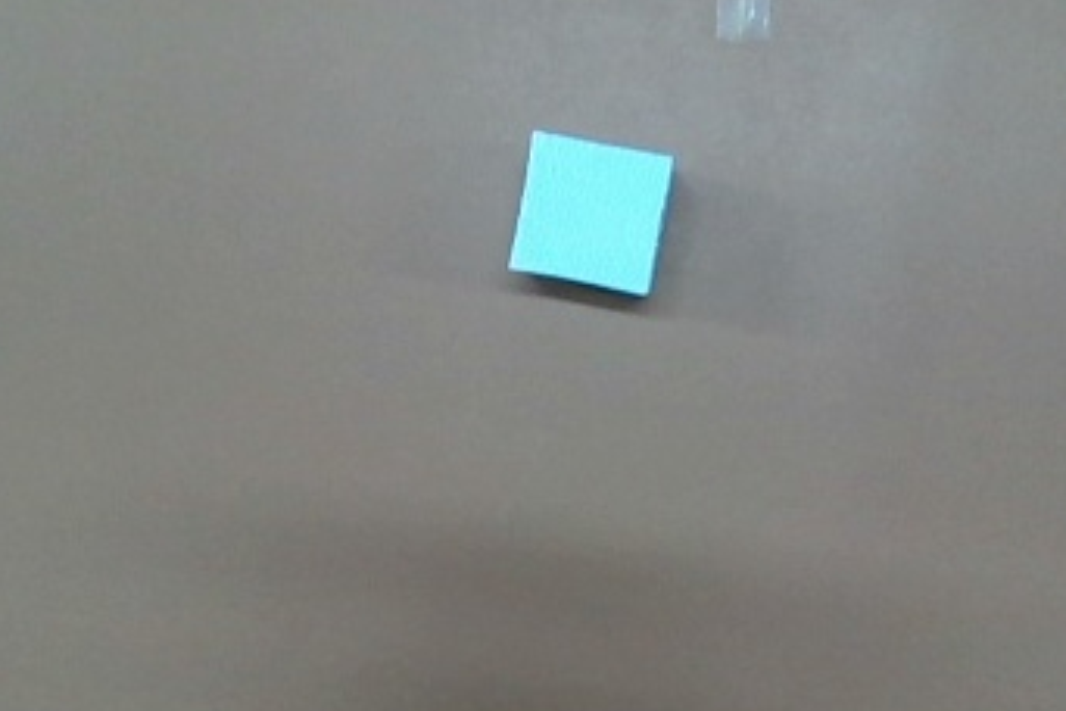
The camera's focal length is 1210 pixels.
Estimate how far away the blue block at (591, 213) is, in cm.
52.9
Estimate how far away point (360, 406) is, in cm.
59.1
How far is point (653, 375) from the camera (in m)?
0.583
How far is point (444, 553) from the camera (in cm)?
59.9
